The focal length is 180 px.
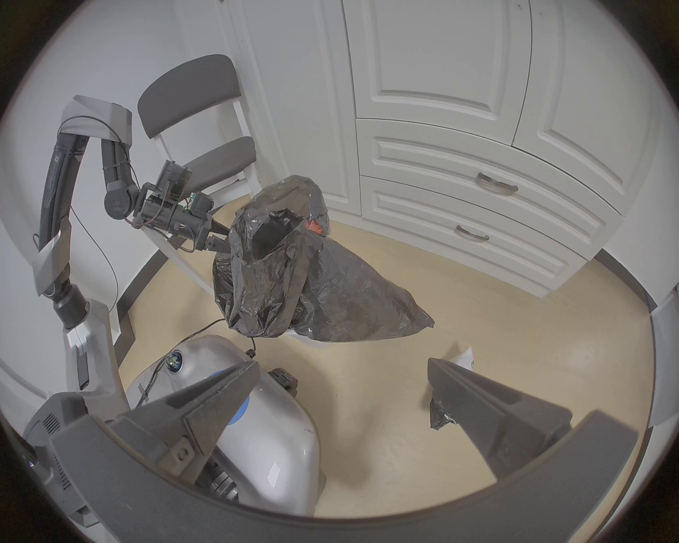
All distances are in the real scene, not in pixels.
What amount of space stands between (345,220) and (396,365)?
60.5 cm

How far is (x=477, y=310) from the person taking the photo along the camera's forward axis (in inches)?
20.39

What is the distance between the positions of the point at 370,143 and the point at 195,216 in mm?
480

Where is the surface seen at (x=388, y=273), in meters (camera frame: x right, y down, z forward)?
(0.179, 0.002, 0.649)

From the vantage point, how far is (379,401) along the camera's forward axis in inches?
16.57

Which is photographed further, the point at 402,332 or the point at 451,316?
the point at 451,316

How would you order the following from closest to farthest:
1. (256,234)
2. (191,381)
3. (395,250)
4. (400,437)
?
(256,234) → (191,381) → (400,437) → (395,250)

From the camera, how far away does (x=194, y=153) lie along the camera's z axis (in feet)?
2.369

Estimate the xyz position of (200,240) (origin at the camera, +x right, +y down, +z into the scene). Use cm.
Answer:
(-25.2, -5.8, 28.0)

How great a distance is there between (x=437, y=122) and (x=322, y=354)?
0.688 meters

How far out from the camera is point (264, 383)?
27.5 cm

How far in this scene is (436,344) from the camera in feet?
1.585

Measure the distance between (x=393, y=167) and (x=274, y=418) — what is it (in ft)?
2.124

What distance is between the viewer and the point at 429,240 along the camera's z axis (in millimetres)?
628

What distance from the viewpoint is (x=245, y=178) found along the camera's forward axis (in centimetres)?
39.3

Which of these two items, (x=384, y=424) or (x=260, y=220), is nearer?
(x=260, y=220)

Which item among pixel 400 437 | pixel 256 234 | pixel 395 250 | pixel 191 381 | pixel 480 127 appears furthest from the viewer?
pixel 395 250

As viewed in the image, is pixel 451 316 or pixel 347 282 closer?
pixel 347 282

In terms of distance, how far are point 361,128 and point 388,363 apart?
2.192ft

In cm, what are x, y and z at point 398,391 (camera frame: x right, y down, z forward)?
(16.1, 32.0, 42.9)

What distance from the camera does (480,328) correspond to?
1.588ft

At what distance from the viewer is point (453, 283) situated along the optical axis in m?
0.586

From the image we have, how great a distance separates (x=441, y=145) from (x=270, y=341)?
746 millimetres
